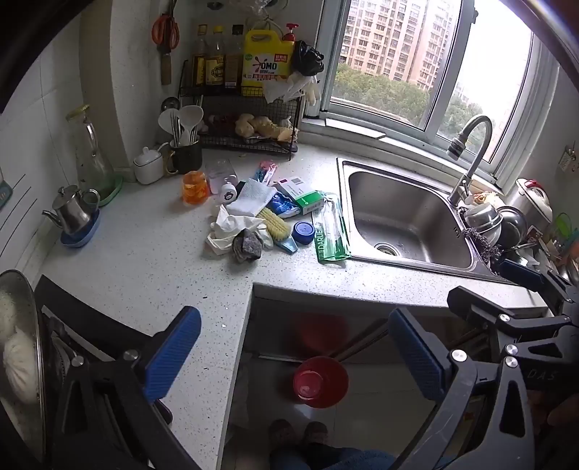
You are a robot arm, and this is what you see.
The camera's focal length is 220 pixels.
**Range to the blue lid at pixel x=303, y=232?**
41.1 cm

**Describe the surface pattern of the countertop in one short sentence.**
The countertop is pale with fine dark speckles.

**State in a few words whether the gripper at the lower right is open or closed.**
It is open.

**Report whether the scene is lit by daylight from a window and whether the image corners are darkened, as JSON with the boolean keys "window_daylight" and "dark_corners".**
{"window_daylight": true, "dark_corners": true}

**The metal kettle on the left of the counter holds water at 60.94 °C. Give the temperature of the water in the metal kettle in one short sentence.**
The water in the metal kettle is at 60.94 °C.

